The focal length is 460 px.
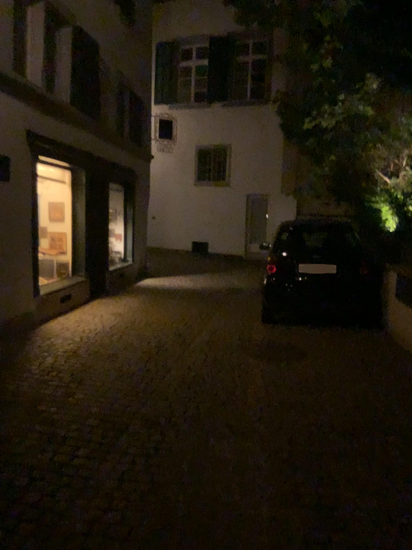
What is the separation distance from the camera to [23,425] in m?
3.28

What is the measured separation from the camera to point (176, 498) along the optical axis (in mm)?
2502

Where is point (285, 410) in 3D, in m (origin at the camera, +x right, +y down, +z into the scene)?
(0.64, 1.13, 3.71)

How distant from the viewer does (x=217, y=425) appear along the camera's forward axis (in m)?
3.41

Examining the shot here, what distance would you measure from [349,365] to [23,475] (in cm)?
322

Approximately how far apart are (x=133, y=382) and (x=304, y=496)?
212 cm

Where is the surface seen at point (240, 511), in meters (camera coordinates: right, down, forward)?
(0.18, 1.25, 2.41)

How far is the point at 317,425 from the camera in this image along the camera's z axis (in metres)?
3.45

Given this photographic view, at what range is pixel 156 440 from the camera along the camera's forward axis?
3178mm

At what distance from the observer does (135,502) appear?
247cm

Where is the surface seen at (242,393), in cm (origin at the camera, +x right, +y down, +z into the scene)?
(33, 109, 407)

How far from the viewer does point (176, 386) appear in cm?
421

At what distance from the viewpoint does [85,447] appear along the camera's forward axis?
3.05m

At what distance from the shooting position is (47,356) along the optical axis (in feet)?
15.5
